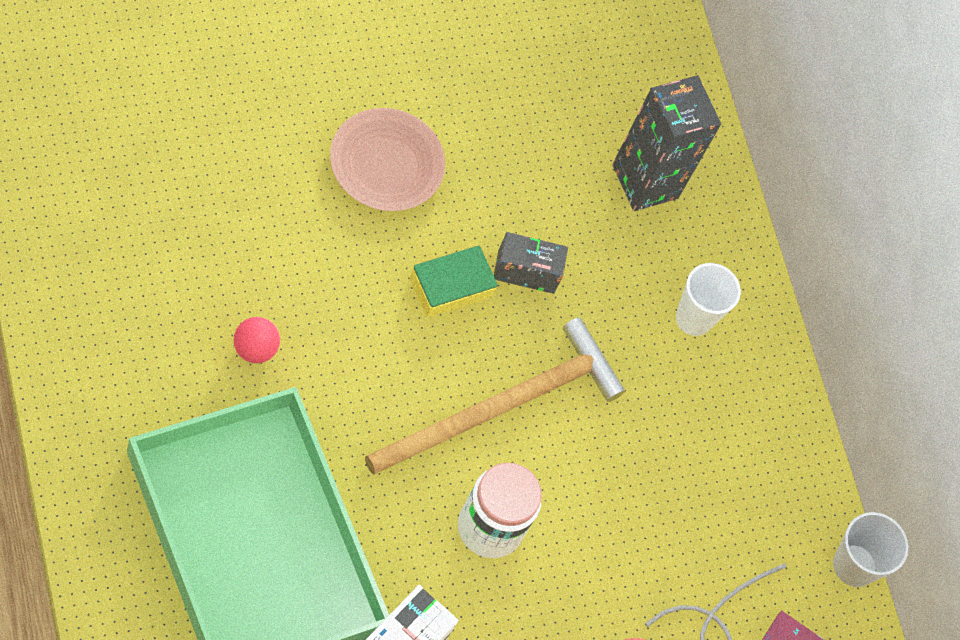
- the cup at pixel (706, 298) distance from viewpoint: 317 cm.
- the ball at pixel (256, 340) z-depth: 299 cm.
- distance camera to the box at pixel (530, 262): 311 cm.
